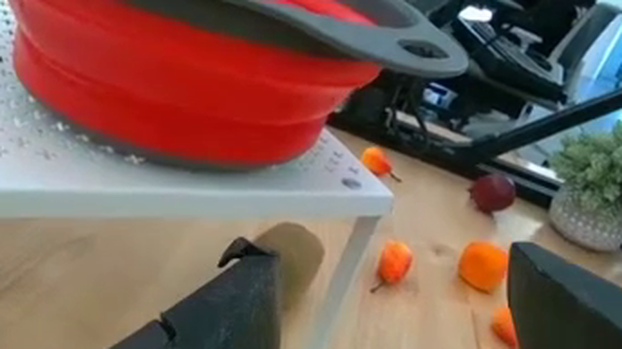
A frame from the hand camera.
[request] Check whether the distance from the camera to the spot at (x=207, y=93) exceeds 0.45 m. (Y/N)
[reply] N
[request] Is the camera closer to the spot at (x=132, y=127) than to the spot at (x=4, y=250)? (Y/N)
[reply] Y
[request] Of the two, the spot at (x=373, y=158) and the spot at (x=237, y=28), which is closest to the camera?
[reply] spot at (x=237, y=28)
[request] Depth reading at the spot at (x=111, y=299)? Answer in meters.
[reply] 0.360
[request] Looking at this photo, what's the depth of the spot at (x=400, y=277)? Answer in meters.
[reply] 0.470
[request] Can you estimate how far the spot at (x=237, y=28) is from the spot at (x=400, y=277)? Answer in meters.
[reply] 0.331
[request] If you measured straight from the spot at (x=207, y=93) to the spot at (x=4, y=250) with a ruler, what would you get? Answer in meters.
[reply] 0.234
